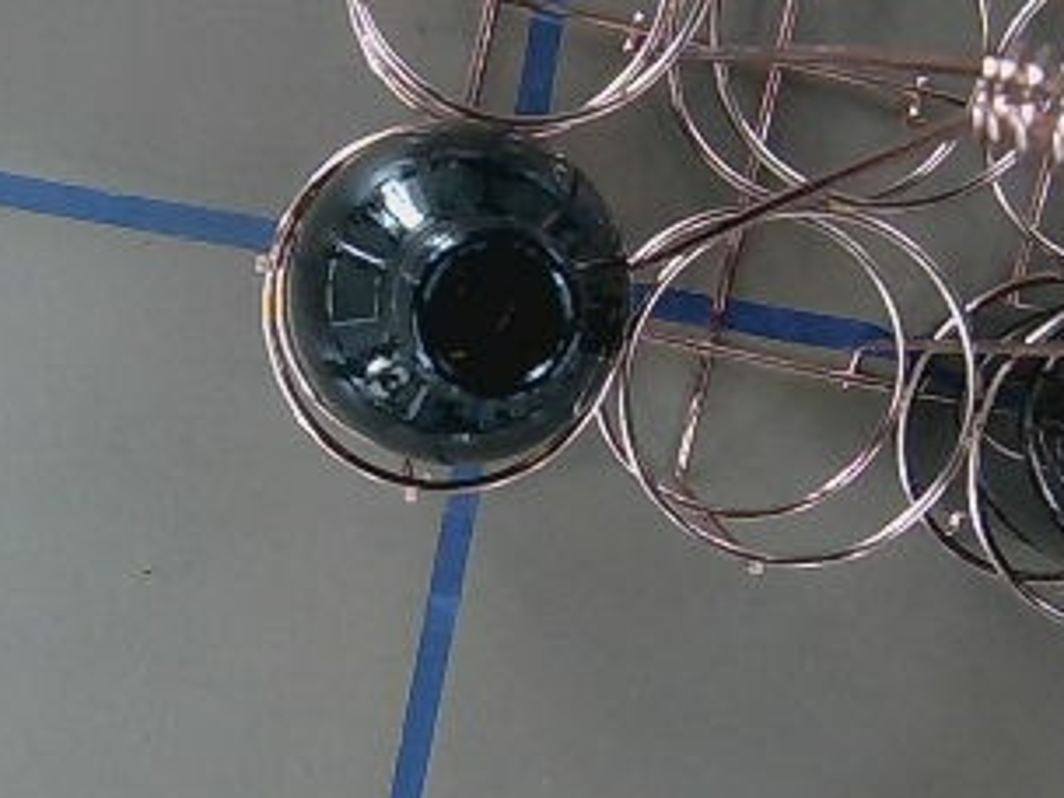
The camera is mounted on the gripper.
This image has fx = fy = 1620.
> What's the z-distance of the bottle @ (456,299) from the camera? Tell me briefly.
Approximately 0.239 m.
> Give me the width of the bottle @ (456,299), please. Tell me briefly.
About 0.070 m, judging by the image.
